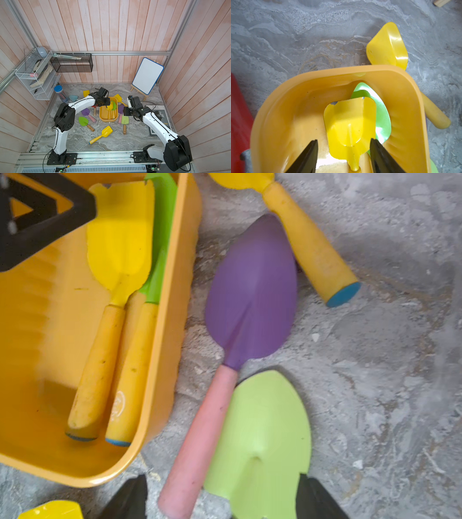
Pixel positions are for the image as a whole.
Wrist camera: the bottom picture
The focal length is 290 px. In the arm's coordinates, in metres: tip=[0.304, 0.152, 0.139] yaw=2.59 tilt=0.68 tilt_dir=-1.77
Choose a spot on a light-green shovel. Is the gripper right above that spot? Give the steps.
Light-green shovel: at (259, 445)
Going straight down, the gripper lands at: (271, 431)
Error right in the image ≈ -0.010 m
Error up in the image ≈ -0.011 m
Image right, in the arm's axes = (cos(yaw), sin(yaw)) = (cos(2.59), sin(2.59)) = (-0.852, 0.524)
Image up, in the arm's axes = (-sin(yaw), cos(yaw)) = (-0.524, -0.852)
Move = error right × image right + error up × image up = -0.010 × (-0.852, 0.524) + (-0.011) × (-0.524, -0.852) = (0.014, 0.004) m
Goal = tip + move = (0.304, 0.152) + (0.014, 0.004) = (0.318, 0.156) m
Length of the move = √(0.014² + 0.004²) = 0.015 m
Lined up (within 0.02 m)? 0.015 < 0.02, so yes
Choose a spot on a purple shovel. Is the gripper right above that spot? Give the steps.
Purple shovel: at (252, 287)
Going straight down, the gripper lands at: (271, 431)
Error right in the image ≈ -0.011 m
Error up in the image ≈ 0.100 m
Image right, in the arm's axes = (cos(yaw), sin(yaw)) = (cos(2.59), sin(2.59)) = (-0.852, 0.524)
Image up, in the arm's axes = (-sin(yaw), cos(yaw)) = (-0.524, -0.852)
Move = error right × image right + error up × image up = -0.011 × (-0.852, 0.524) + 0.100 × (-0.524, -0.852) = (-0.043, -0.091) m
Goal = tip + move = (0.304, 0.152) + (-0.043, -0.091) = (0.261, 0.061) m
Length of the move = √((-0.043)² + (-0.091)²) = 0.101 m
Lined up (within 0.02 m)? 0.101 ≥ 0.02, so no
